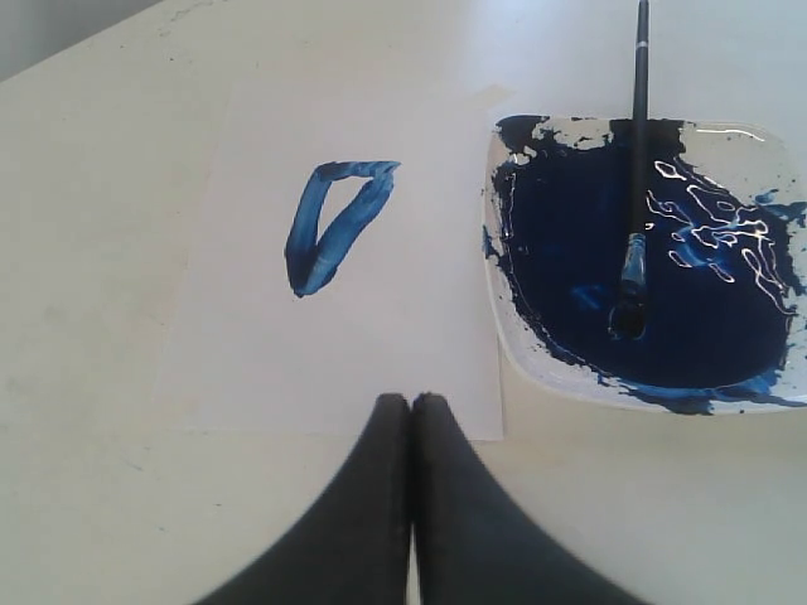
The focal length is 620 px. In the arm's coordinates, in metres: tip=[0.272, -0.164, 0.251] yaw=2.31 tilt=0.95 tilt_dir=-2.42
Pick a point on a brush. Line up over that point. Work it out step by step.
Brush: pixel (626, 324)
Spot straight below the gripper: (394, 601)
Error right in the picture ≈ 0.146 m
Error up in the picture ≈ 0.156 m
Picture right, in the arm's axes = (cos(yaw), sin(yaw)) = (cos(2.31), sin(2.31)) = (-0.674, 0.739)
Picture up, in the arm's axes = (-sin(yaw), cos(yaw)) = (-0.739, -0.674)
Move = error right * picture right + error up * picture up = 0.146 * (-0.674, 0.739) + 0.156 * (-0.739, -0.674) = (-0.214, 0.003) m
Target = tip + move = (0.272, -0.164) + (-0.214, 0.003) = (0.058, -0.161) m
Length of the move = sqrt((-0.214)^2 + 0.003^2) = 0.214 m
Already lined up (within 0.02 m)? 0.214 >= 0.02, so no
